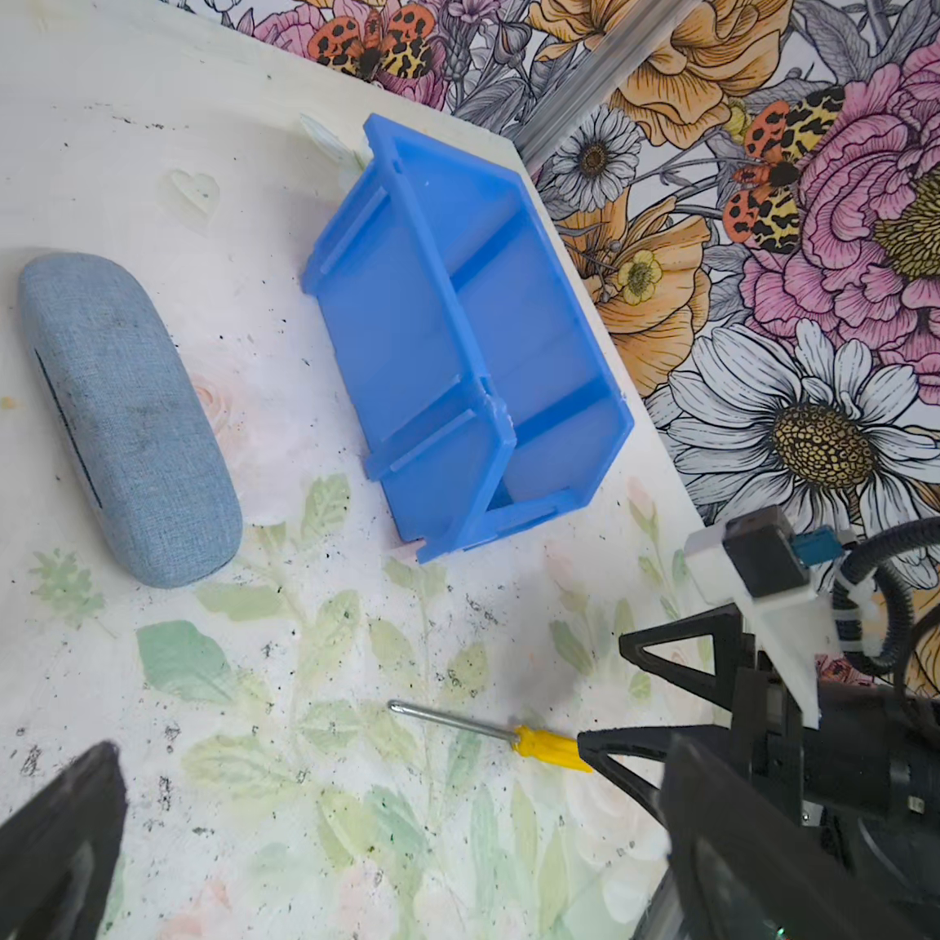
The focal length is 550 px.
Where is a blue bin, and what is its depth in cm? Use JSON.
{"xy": [494, 415], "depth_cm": 28.5}
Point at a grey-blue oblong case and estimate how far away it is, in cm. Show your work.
Pixel: (103, 354)
Edge pixels: (58, 254), (200, 578)
Span in pixels = sqrt((200 - 58)**2 + (578 - 254)**2) = 354 px
Physical span ~ 16.0 cm
Depth = focal length * physical span / span in pixels = 550 * 16.0 / 354 = 24.9 cm
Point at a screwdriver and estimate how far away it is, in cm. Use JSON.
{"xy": [543, 745], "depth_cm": 34.8}
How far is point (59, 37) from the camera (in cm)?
35.2
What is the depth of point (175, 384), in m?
0.273
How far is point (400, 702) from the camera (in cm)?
31.5
